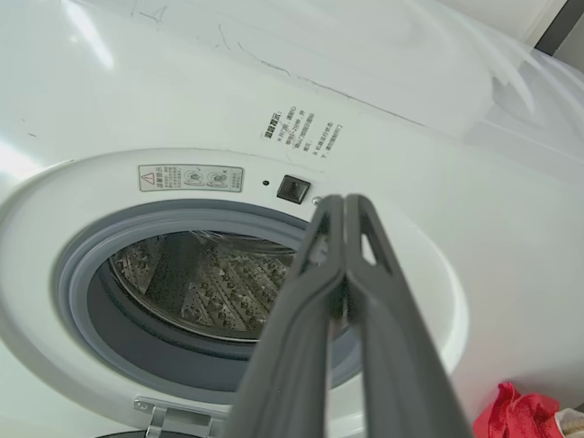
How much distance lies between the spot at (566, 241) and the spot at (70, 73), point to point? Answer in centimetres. 39.7 centimetres
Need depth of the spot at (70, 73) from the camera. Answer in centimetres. 28.9 centimetres
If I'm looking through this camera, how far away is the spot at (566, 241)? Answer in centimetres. 35.7 centimetres
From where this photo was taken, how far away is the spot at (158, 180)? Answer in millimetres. 368 millimetres
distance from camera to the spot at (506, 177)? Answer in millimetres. 317 millimetres
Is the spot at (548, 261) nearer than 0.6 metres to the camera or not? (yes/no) yes
